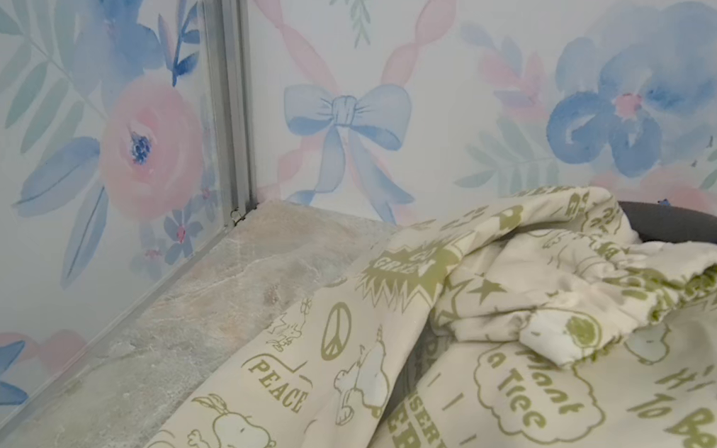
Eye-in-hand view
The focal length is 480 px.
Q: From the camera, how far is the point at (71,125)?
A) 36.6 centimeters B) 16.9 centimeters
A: A) 36.6 centimeters
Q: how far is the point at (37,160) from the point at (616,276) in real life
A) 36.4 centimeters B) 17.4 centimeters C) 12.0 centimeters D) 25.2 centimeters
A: A) 36.4 centimeters
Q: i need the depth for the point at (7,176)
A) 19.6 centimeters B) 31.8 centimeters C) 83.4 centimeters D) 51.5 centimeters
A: B) 31.8 centimeters
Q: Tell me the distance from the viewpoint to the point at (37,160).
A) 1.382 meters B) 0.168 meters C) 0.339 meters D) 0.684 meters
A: C) 0.339 meters
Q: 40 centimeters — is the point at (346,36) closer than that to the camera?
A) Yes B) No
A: B) No
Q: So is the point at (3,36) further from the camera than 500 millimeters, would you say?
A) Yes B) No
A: B) No
